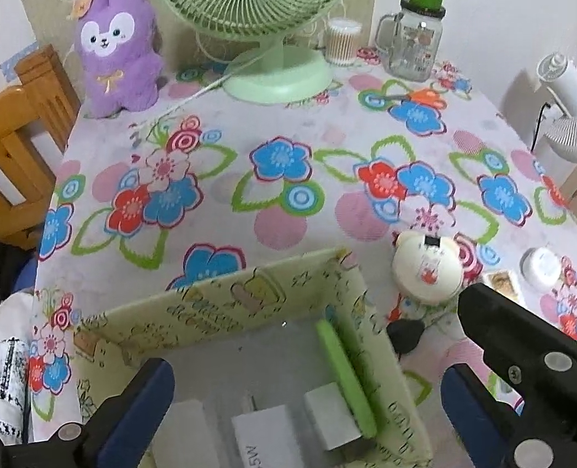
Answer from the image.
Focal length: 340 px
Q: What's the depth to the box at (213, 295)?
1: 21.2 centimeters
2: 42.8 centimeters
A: 1: 21.2 centimeters
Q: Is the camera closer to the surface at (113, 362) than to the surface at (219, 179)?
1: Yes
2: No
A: 1: Yes
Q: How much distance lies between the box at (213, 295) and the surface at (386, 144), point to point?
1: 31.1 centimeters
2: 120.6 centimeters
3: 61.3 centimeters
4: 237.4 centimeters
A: 1: 31.1 centimeters
